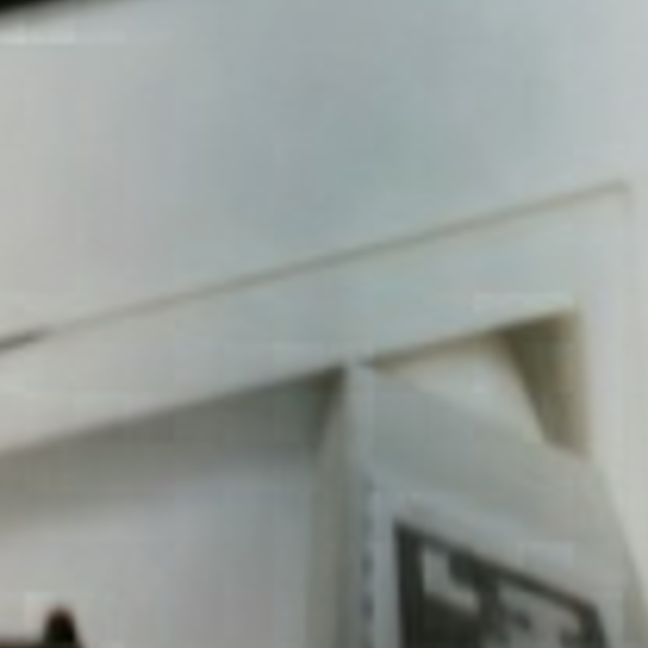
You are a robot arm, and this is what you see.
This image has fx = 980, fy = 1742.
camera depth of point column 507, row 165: 109 mm.
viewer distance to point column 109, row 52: 109 mm.
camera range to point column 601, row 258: 111 mm.
